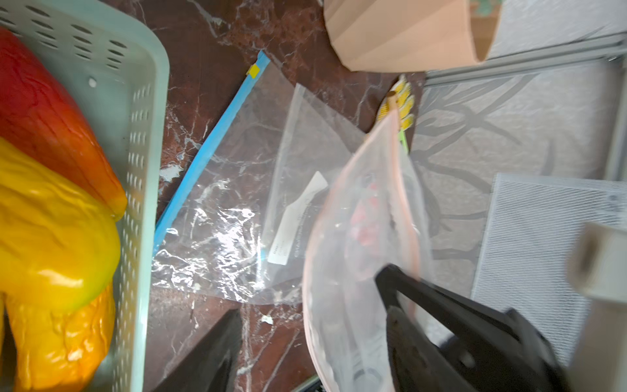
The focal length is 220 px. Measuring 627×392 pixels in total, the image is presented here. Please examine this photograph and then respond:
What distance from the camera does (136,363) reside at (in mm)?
148

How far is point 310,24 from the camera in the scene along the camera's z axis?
305mm

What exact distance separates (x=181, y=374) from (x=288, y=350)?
0.38m

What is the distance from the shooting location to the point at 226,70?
237 millimetres

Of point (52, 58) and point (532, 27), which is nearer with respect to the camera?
point (52, 58)

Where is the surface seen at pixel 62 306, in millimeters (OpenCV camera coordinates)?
(-133, 55, 117)

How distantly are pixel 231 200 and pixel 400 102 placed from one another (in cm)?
43.9

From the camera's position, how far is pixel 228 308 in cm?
28.5

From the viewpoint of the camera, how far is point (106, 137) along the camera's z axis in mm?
177

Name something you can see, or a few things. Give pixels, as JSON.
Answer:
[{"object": "clear zip-top bag", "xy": [230, 210]}]

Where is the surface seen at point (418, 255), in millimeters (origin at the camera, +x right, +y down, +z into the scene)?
(72, 38, 149)

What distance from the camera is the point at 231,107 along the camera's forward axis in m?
0.24

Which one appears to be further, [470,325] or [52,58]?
[52,58]

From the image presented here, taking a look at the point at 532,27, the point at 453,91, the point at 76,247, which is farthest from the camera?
the point at 453,91

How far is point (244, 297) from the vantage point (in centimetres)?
29.9

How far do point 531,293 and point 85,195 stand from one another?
72.3cm

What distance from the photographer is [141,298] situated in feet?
0.47

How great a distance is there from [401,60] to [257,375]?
0.48 meters
